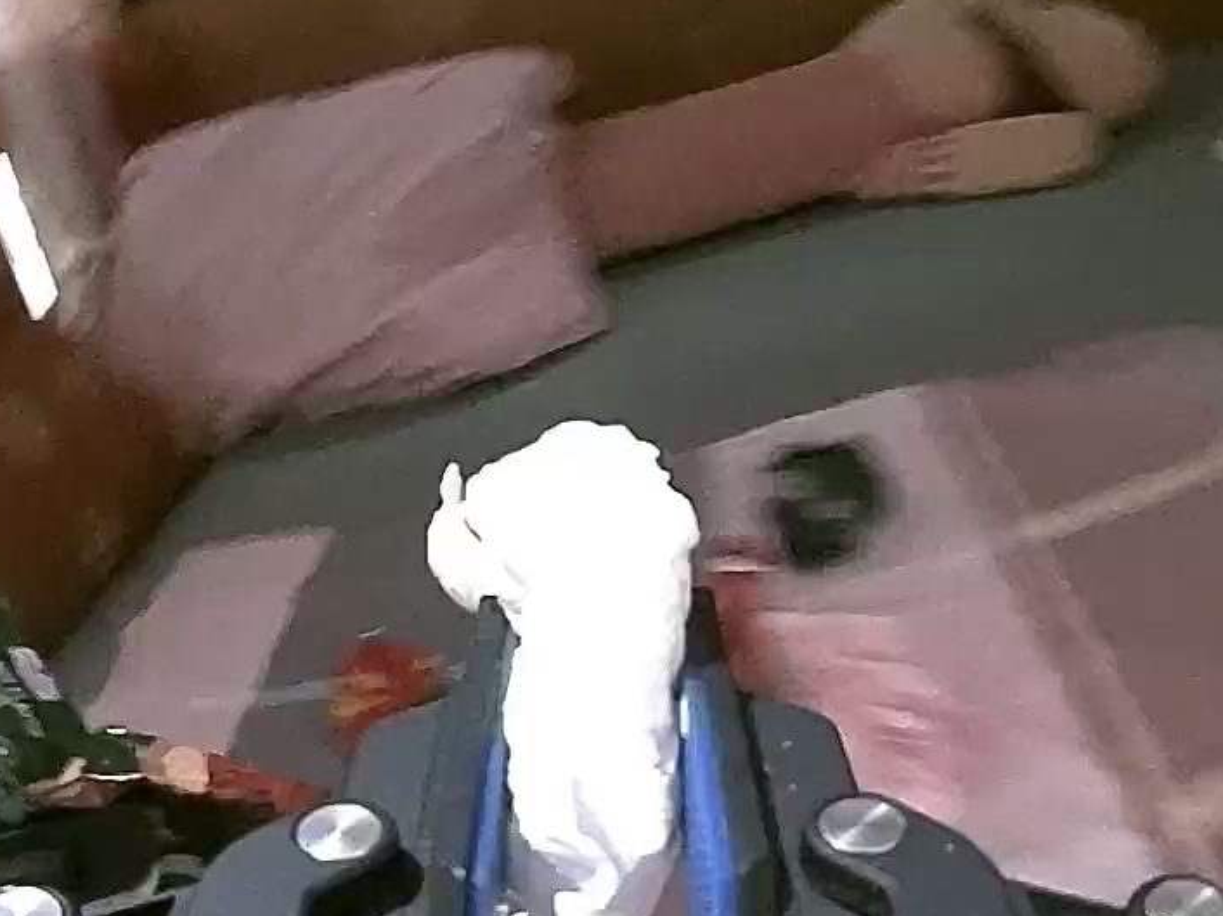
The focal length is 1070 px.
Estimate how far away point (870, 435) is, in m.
0.652
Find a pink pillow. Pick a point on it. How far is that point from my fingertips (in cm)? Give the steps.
Where the fingertips would meet: at (614, 650), depth ≈ 12.9 cm
Pink pillow: at (362, 245), depth ≈ 99.1 cm
Forward = object depth - fingertip depth = 99.1 - 12.9 = 86.2 cm
Right of the fingertips ≈ -23.1 cm
Down from the fingertips ≈ -14.2 cm
Total distance = √(forward² + right² + down²) = √(86.2² + (-23.1)² + (-14.2)²) = 90.4 cm
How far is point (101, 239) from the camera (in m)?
1.153
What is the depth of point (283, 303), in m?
0.970
